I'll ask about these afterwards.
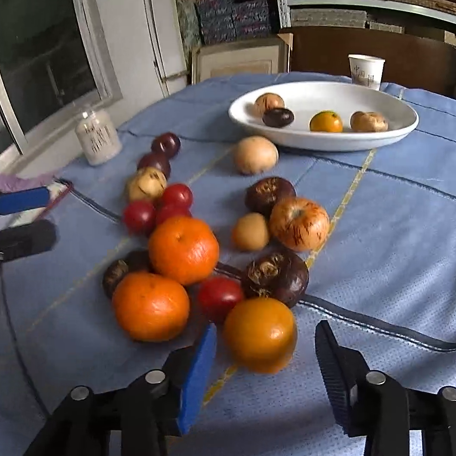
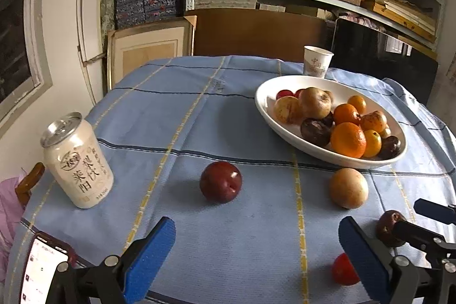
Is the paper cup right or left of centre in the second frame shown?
right
